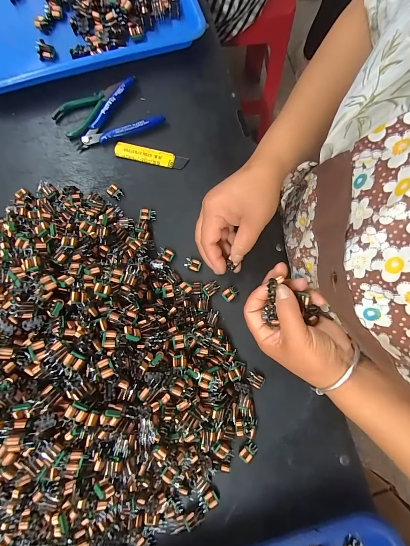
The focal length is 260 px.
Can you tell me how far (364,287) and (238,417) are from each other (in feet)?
0.646

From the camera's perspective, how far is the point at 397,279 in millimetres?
174

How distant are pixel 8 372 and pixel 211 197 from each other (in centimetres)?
23.3

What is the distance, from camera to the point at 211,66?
14.88 inches

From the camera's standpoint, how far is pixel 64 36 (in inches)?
14.73

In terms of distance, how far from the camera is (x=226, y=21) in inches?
25.31

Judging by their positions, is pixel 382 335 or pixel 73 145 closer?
pixel 382 335

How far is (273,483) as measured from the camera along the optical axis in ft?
0.953

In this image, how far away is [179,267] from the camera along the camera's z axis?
32.7cm

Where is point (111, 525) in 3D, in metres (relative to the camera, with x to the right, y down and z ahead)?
(-0.087, 0.237, 0.244)

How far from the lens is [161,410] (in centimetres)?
24.0

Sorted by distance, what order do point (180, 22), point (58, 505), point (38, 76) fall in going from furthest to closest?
point (180, 22) > point (38, 76) > point (58, 505)

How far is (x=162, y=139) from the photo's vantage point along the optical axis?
1.163 feet

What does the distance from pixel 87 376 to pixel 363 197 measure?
0.844ft

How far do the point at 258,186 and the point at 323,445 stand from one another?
0.961 feet

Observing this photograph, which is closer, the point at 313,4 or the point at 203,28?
the point at 203,28

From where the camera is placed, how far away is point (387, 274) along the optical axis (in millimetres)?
179

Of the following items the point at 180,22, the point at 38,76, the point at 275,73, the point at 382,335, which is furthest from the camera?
the point at 275,73

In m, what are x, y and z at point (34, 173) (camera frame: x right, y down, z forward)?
(-0.227, -0.133, 0.346)

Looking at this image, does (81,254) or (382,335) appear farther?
(81,254)

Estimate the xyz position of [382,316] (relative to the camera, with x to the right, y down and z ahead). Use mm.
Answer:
(126, 31, 185)

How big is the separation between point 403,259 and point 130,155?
327mm

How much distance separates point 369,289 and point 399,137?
104 mm
